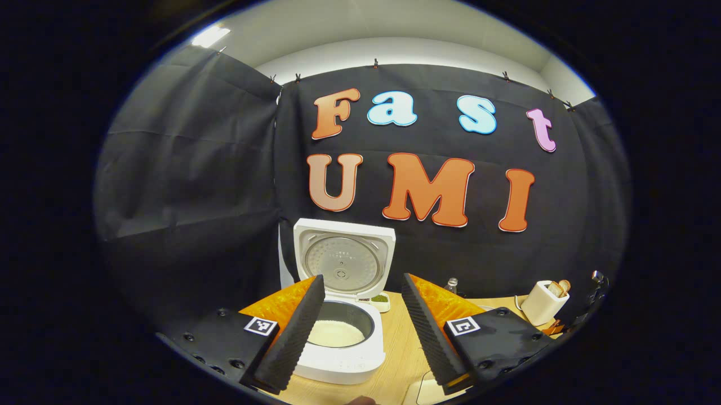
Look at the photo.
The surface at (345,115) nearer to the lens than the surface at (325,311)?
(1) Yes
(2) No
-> 2
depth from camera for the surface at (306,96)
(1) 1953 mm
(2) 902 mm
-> 2
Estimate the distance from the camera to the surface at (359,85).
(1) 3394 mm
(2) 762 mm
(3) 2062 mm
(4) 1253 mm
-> 2
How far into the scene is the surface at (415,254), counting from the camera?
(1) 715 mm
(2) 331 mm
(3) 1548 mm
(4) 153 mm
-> 1
